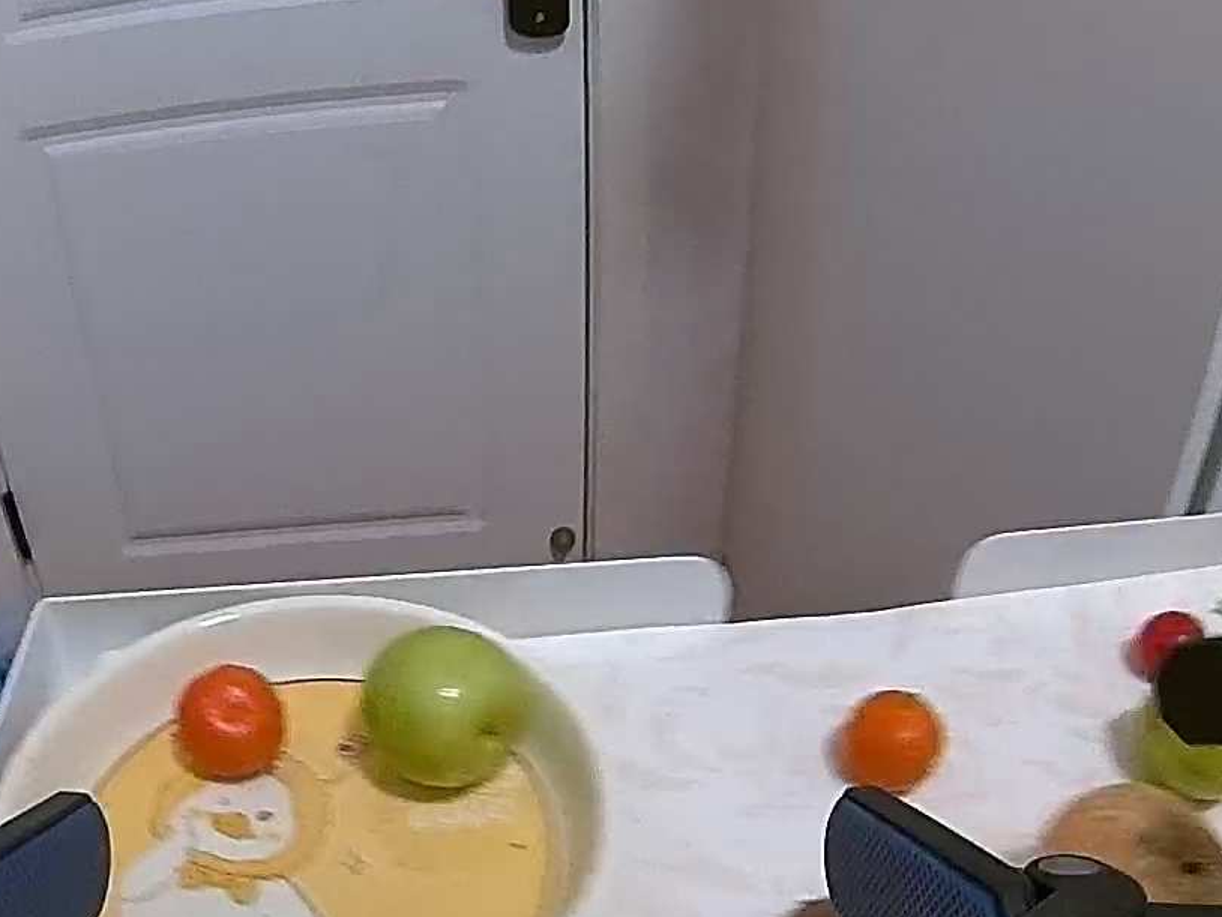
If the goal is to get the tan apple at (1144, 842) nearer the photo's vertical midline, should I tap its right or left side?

right

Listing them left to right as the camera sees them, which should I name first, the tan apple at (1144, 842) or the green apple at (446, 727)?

the green apple

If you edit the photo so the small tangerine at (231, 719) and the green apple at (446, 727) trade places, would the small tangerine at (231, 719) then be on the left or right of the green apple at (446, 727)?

right

